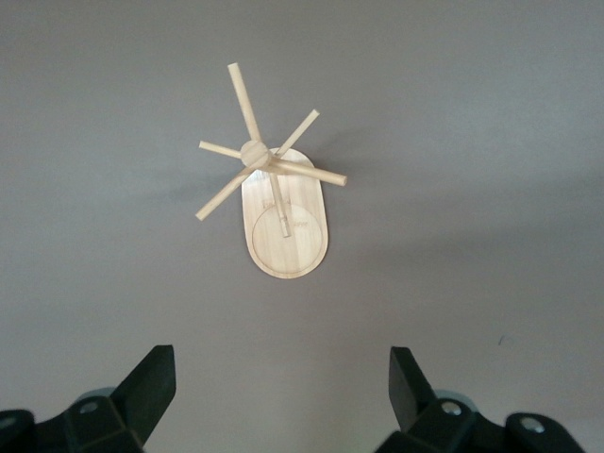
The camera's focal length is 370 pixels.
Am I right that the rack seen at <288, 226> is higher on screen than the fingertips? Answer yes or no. Yes
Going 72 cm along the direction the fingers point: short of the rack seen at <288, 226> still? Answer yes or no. No
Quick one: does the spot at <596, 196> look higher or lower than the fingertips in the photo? Higher
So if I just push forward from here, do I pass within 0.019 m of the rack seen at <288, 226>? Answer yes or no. No
